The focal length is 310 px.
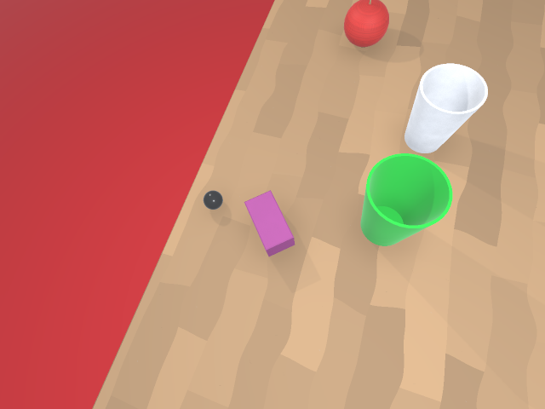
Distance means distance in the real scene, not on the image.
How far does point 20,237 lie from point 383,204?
5.072ft

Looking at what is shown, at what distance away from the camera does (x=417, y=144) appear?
42.7 cm

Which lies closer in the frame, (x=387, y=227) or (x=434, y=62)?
(x=387, y=227)

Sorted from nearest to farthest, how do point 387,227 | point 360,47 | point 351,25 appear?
point 387,227, point 351,25, point 360,47

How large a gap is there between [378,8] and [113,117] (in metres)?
1.430

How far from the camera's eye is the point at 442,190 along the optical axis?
0.313 meters

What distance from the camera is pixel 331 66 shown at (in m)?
0.517

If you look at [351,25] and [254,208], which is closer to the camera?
[254,208]

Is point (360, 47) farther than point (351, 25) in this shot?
Yes

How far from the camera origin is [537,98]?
45.7 centimetres

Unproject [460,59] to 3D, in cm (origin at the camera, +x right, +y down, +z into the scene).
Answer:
(29.7, -23.0, 49.7)

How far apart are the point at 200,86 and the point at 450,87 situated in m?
1.374

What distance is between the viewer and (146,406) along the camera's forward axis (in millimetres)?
357

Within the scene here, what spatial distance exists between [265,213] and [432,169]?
19.1cm

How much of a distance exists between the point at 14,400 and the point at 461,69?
1.587 meters

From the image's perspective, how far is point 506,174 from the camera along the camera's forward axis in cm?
41.8

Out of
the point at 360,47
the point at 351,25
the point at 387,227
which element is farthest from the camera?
the point at 360,47

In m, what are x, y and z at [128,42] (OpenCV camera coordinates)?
(-0.796, -0.895, 1.732)

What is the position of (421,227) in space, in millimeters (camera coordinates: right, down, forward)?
(138, 22, 291)

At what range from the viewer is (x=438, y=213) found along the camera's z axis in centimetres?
30.5

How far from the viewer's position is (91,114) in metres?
1.561

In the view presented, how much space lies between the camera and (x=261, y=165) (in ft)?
1.509

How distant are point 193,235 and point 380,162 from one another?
25.8cm
